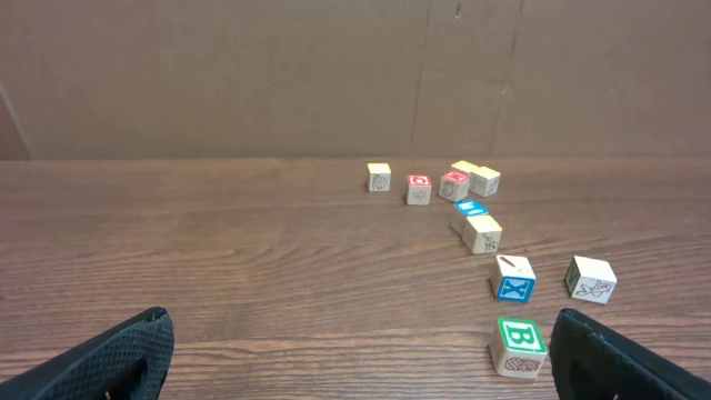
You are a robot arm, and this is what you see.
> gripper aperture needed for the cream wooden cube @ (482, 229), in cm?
4.0 cm.
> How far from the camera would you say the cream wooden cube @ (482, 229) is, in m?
0.386 m.
